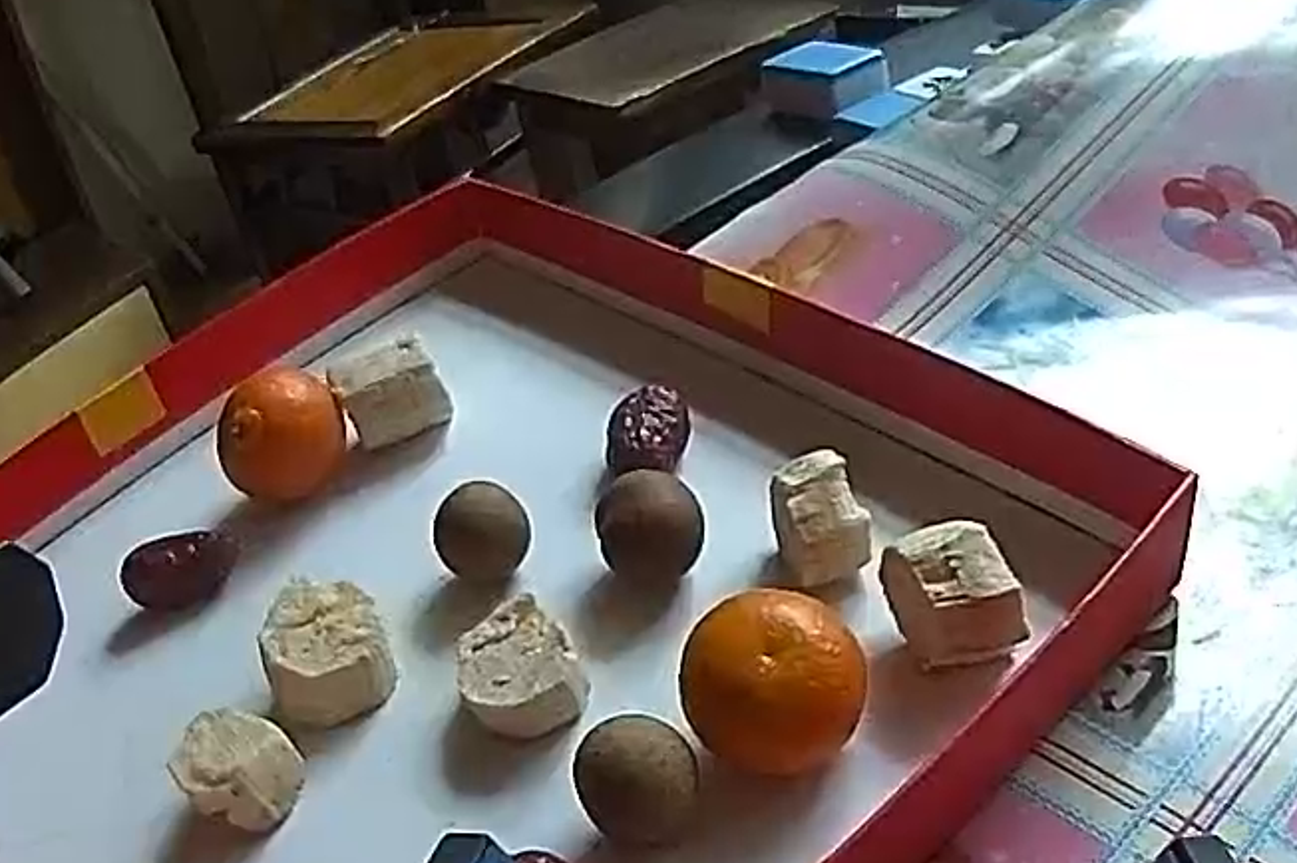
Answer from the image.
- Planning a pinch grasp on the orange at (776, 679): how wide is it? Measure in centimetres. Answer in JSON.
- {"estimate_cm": 3.3}
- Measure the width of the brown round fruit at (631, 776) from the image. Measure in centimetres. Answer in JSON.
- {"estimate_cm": 2.2}
